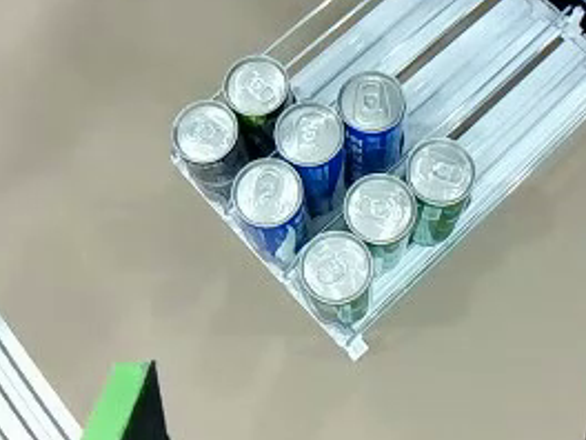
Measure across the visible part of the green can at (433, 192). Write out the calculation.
True size ~ 4.2 cm
Endpoints: (413, 192), (471, 192)
Apparent size = 471 - 413 = 58 px
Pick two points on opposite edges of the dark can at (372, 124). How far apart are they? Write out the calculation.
True size ~ 4.1 cm
Endpoints: (347, 128), (403, 121)
Apparent size = sqrt((403 - 347)**2 + (128 - 121)**2) = 56 px
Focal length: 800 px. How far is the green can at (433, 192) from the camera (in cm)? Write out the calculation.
Depth = focal length * true size / apparent size = 800 * 4.2 / 58 = 57.9 cm
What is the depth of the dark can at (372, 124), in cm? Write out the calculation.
Depth = focal length * true size / apparent size = 800 * 4.1 / 56 = 58.6 cm
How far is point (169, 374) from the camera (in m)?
0.668
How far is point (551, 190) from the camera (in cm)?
71.9
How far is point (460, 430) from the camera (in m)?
0.652
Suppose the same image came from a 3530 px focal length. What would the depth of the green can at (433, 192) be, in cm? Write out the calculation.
Depth = focal length * true size / apparent size = 3530 * 4.2 / 58 = 255.6 cm
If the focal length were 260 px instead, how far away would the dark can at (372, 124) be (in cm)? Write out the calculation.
Depth = focal length * true size / apparent size = 260 * 4.1 / 56 = 19.0 cm
